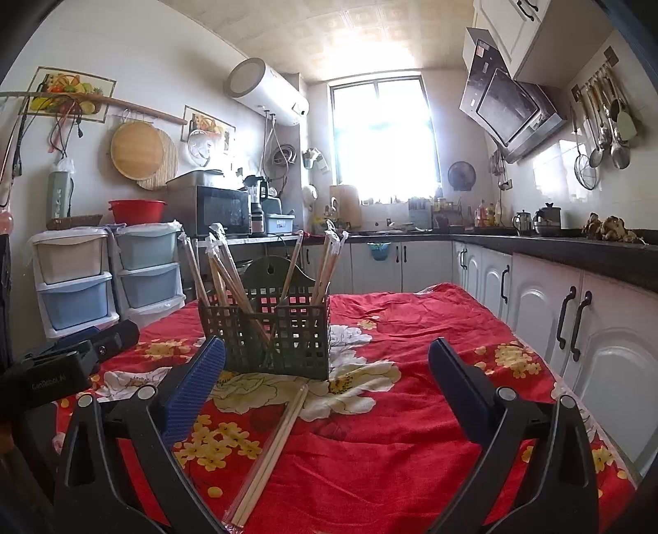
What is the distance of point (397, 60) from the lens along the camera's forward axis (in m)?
1.984

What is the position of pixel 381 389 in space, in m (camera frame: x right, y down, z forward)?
(0.065, 0.141, 0.271)

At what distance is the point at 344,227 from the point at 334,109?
152.0 centimetres

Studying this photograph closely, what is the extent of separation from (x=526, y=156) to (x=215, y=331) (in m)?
1.968

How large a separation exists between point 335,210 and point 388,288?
925 millimetres

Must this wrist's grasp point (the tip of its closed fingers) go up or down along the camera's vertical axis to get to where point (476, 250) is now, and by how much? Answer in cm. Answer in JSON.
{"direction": "up", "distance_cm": 13.6}

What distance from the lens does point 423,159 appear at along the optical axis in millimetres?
2338

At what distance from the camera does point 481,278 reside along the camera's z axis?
101.4 cm

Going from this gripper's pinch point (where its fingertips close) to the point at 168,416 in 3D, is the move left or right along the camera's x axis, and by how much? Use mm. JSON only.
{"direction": "left", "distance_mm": 50}

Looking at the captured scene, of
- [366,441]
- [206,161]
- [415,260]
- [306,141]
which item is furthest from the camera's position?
[306,141]

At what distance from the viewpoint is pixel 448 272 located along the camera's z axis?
5.981ft

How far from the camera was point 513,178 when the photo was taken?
1.505 m

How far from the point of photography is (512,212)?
1.604 meters

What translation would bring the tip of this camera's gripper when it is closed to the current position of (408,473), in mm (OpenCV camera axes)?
(64, 124, 15)

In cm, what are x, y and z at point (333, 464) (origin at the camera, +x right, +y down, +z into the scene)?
(0.6, 16.3, 16.6)

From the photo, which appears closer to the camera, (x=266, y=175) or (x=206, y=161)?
(x=206, y=161)

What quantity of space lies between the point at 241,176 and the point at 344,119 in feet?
4.908

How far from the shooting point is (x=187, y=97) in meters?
1.266

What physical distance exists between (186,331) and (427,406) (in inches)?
18.78

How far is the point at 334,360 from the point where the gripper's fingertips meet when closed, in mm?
247

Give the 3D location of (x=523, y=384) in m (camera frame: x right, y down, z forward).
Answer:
(0.237, 0.138, 0.212)

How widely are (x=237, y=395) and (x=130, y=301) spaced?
891 millimetres

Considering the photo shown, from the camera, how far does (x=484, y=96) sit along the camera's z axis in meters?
1.083

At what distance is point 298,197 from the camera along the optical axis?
241.8 cm

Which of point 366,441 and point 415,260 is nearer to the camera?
point 366,441

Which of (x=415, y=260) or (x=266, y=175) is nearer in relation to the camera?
(x=415, y=260)

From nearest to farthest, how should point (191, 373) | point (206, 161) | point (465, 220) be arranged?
point (191, 373) < point (206, 161) < point (465, 220)
